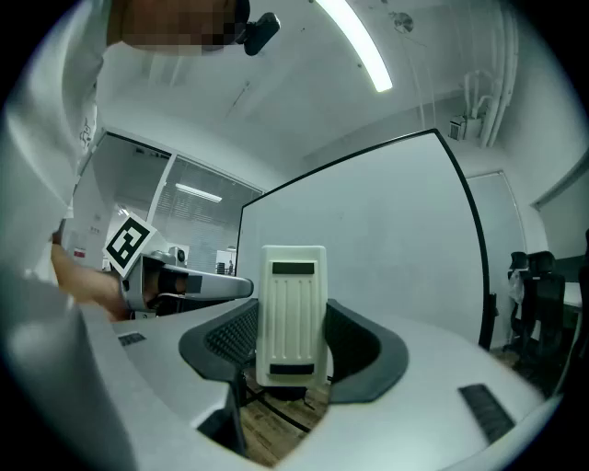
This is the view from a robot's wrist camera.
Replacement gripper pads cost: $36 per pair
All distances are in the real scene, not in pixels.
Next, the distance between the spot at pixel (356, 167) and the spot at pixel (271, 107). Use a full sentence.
The 3D distance between the spot at pixel (356, 167) and the spot at pixel (271, 107) comes to 2.285 m.
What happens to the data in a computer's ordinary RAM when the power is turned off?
The data in ordinary RAM is lost when the power is turned off.
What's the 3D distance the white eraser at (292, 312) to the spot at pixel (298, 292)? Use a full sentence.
A string stretched from the white eraser at (292, 312) to the spot at pixel (298, 292) would measure 0.015 m.
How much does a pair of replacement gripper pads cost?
A pair of replacement gripper pads costs $36.
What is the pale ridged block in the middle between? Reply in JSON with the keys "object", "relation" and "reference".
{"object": "pale ridged block", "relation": "between", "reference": "two dark gripper fingers"}
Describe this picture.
In a fisheye view of a white room, a dark-fingered gripper holds a pale ridged block in front of a large white board, while a person at the left has a hand by another device bearing a black-and-white square marker.
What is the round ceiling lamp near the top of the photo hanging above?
The lit ceiling lamp isn't round; it's a long strip light, and it is above the room with the large white board.
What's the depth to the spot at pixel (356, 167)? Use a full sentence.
The distance between the lens and the spot at pixel (356, 167) is 0.497 m.
